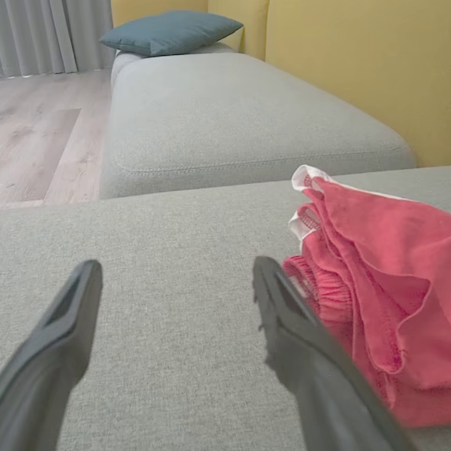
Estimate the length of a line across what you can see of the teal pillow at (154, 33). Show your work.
True span ≈ 63.3 cm
Edges: (101, 37), (240, 27)
Span in pixels = √((240 - 101)² + (37 - 27)²) = 139 px
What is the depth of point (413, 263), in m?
0.23
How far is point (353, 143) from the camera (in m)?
0.66
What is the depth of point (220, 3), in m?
2.15
